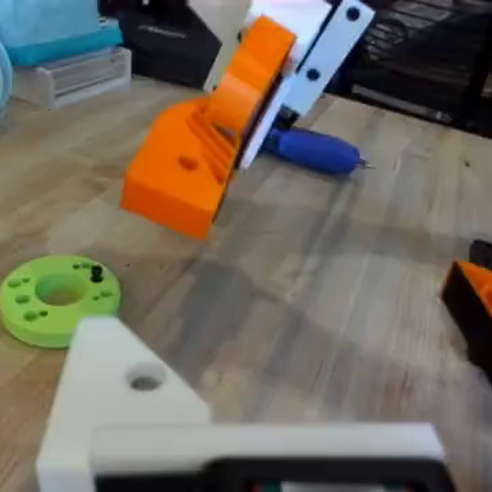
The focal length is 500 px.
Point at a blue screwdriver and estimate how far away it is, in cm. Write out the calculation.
Position in the image: (316, 151)
Edge pixels: (311, 168), (322, 134)
Span in pixels = √((322 - 311)² + (168 - 134)²) = 36 px
Physical span ≈ 4.6 cm
Depth = focal length · physical span / span in pixels = 500 · 4.6 / 36 = 63.9 cm
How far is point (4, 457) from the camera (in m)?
0.29
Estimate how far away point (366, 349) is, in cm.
41.0
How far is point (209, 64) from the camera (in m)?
0.84
